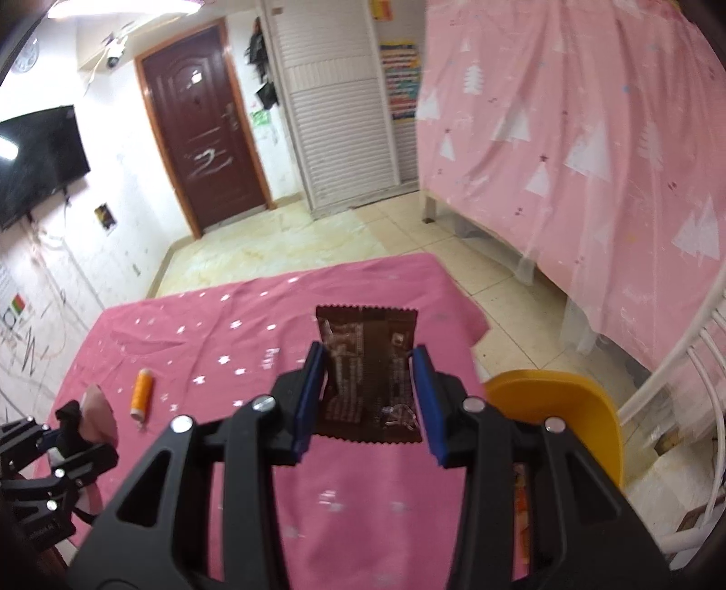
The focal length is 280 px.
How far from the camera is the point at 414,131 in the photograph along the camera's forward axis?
6.684 feet

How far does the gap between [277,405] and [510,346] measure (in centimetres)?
114.7

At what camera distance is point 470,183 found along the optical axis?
1277mm

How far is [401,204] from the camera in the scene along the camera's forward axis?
2.155 meters

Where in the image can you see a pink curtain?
(590,136)

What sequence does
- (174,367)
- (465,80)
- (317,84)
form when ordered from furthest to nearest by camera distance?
(317,84) → (465,80) → (174,367)

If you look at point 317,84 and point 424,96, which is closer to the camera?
point 424,96

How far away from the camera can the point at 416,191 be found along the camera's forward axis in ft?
7.535

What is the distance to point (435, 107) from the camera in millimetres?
1297

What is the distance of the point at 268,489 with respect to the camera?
5.0 centimetres

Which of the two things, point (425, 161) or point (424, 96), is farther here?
point (425, 161)

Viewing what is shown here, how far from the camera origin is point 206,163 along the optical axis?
211.8 cm

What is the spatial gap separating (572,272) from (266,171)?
8.236 feet

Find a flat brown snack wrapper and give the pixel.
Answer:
(368, 359)

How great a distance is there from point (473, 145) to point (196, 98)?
2.343 m

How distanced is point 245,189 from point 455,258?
2.051m

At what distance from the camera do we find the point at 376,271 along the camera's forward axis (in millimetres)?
300

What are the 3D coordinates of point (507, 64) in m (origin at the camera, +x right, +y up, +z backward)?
(0.587, 0.938, -0.792)

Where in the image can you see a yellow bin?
[558, 409]

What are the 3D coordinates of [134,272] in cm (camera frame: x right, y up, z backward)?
(-177.0, 10.6, -156.9)
